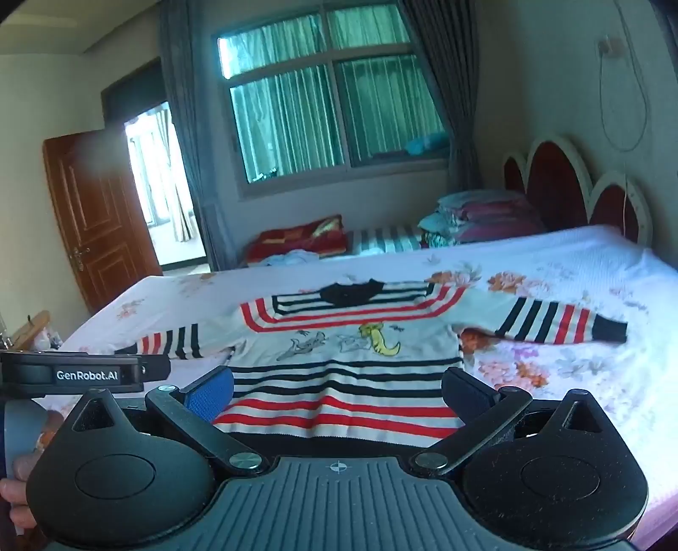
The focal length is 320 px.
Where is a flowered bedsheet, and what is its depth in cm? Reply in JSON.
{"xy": [592, 268], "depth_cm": 61.5}
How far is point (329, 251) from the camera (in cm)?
183.1
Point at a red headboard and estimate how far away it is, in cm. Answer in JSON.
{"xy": [554, 179], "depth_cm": 128.1}
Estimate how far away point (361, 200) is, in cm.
220.0
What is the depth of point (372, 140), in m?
2.241
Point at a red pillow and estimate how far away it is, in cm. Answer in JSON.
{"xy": [323, 236], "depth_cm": 191.4}
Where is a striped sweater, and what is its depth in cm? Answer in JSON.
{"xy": [342, 360], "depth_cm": 53.9}
